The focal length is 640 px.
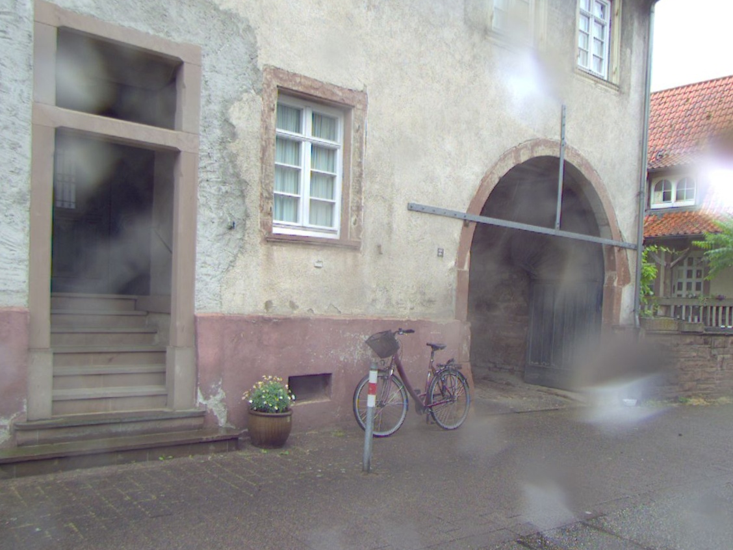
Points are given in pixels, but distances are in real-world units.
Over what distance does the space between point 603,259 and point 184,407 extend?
782 cm

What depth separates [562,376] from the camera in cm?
1159

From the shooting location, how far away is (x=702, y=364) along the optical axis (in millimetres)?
12450

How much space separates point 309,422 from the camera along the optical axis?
22.6 ft

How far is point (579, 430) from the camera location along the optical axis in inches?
312

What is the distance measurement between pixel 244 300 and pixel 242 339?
384mm

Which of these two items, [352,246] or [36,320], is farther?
[352,246]

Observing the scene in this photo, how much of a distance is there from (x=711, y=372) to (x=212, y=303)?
414 inches

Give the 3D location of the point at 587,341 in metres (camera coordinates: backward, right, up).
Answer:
(-11.27, 3.83, -1.12)

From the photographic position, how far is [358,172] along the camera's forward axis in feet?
24.7

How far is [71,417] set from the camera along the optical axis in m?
5.47

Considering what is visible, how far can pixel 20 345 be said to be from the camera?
5.11m

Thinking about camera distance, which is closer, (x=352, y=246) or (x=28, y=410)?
(x=28, y=410)

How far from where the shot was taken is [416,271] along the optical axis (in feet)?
26.5

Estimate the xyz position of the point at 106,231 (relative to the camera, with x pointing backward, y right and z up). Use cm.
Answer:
(-737, -302, 48)

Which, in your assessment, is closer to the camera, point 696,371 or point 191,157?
point 191,157

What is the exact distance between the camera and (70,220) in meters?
7.22

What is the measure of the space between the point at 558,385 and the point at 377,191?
5844mm

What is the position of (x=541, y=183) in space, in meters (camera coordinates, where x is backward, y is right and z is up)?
(-12.43, 3.31, 1.66)

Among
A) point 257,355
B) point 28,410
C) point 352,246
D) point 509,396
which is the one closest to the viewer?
point 28,410

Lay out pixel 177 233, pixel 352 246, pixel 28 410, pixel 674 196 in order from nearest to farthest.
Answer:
pixel 28 410 < pixel 177 233 < pixel 352 246 < pixel 674 196

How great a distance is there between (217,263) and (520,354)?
7793mm

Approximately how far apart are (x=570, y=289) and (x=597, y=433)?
4219mm
